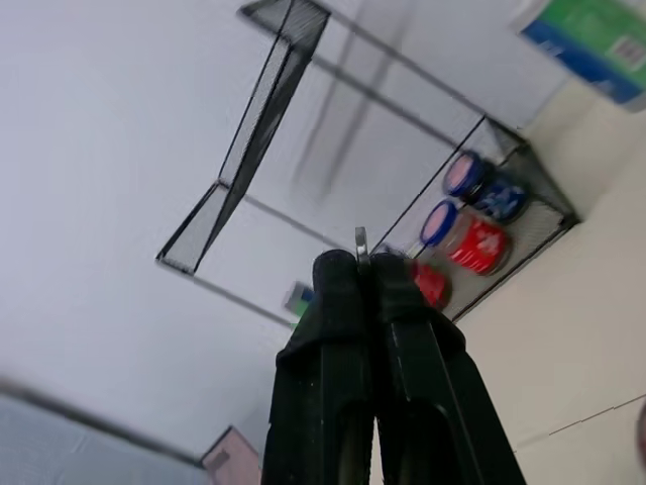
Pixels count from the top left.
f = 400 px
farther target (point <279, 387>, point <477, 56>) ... point <477, 56>
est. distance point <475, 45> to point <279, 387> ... 52.7cm
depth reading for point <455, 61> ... 49.2cm
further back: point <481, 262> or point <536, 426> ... point <481, 262>
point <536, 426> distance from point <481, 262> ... 16.8cm
